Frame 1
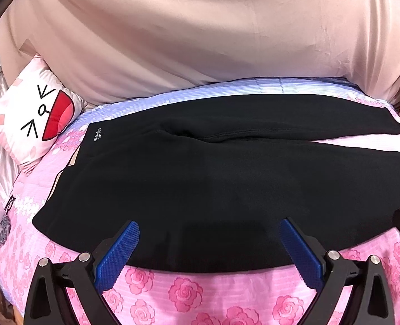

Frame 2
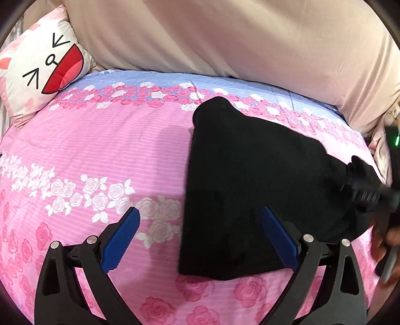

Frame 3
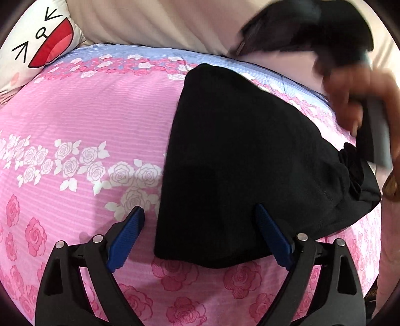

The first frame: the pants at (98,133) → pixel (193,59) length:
12.1 inches
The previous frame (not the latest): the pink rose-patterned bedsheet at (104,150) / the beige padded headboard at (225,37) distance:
14.0 inches
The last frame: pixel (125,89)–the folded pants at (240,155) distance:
7.9 inches
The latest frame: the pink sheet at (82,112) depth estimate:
6.2 inches
